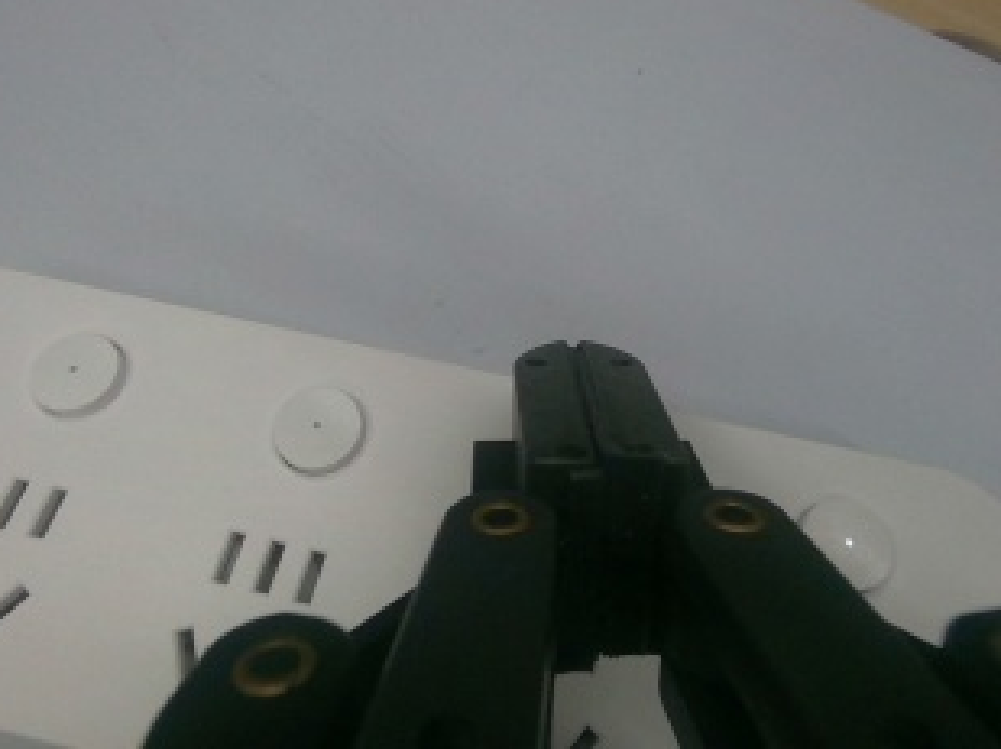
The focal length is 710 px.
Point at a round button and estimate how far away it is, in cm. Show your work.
Position in the image: (322, 423)
Endpoints: (276, 431), (364, 431)
Size in pixels = 364 - 276 = 88 px
Actual size ~ 1.4 cm
Distance from the camera = focal length * actual size / size in pixels = 710 * 1.4 / 88 = 11.3 cm
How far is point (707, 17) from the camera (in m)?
0.200
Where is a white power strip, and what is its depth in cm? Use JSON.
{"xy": [121, 471], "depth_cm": 10.8}
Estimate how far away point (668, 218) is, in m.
0.170
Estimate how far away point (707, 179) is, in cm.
17.6
